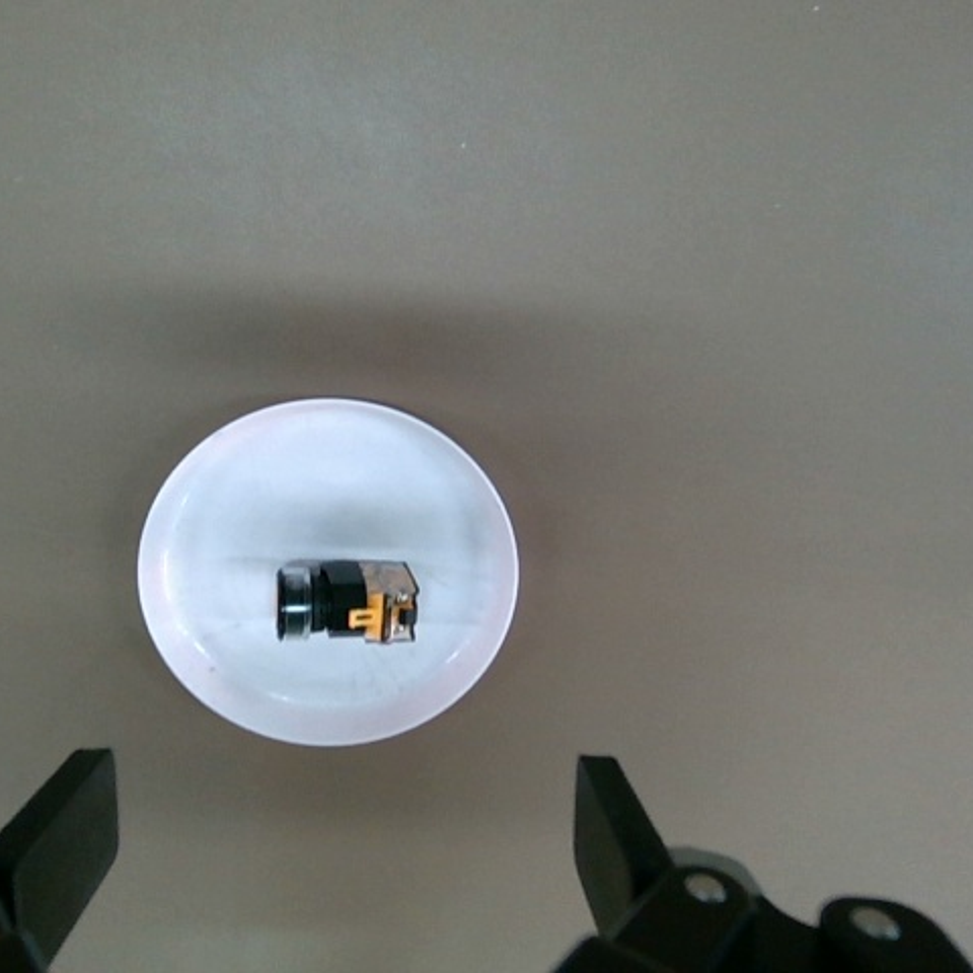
In my own camera frame, to point at the plate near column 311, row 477 I have to go up.
The lateral correction needed for the plate is to the left.
